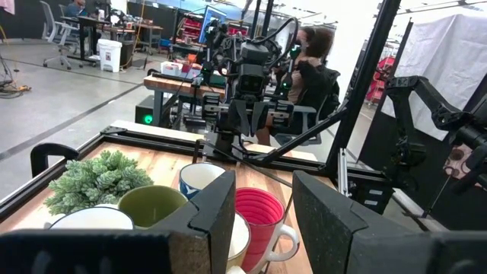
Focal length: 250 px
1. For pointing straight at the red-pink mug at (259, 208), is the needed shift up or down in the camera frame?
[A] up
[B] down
[B] down
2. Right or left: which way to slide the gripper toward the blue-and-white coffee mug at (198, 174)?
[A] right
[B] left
[B] left
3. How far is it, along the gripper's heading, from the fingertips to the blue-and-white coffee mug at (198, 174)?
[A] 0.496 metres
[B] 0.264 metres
[B] 0.264 metres
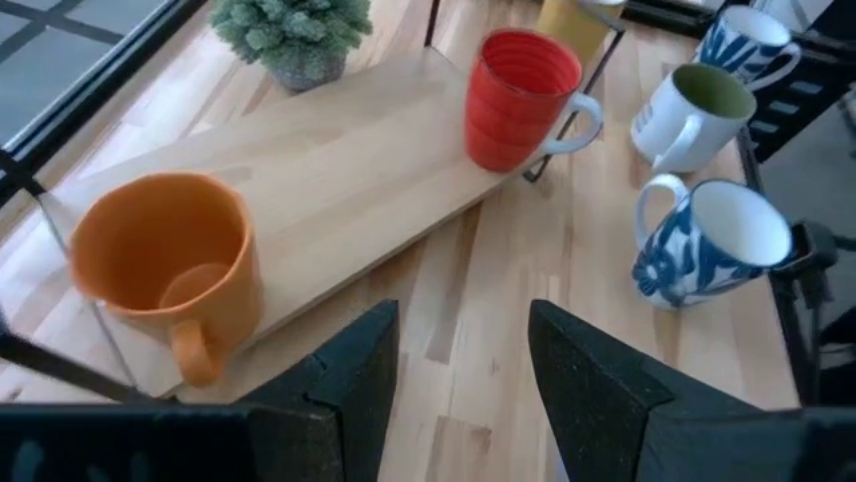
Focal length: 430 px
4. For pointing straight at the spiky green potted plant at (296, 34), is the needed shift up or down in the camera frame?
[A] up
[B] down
[A] up
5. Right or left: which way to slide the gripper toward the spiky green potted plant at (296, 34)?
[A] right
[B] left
[B] left
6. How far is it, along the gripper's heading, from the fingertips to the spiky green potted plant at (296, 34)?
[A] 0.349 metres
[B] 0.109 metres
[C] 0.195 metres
[A] 0.349 metres
